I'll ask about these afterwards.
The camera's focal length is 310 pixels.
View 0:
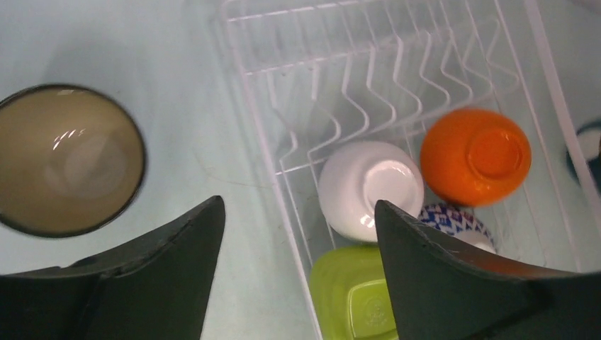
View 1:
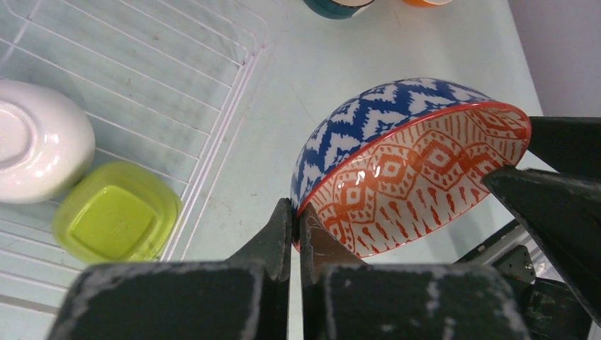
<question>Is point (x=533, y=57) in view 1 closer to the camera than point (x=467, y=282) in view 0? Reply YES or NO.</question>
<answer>NO</answer>
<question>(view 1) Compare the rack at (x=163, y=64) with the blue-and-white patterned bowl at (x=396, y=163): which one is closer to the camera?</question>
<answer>blue-and-white patterned bowl</answer>
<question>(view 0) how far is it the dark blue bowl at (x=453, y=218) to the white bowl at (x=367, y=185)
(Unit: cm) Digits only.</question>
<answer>11.3</answer>
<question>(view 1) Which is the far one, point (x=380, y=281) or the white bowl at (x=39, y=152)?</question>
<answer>white bowl at (x=39, y=152)</answer>
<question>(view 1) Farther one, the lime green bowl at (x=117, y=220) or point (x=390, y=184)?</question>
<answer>lime green bowl at (x=117, y=220)</answer>
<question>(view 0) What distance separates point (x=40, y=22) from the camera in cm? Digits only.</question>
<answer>30.3</answer>
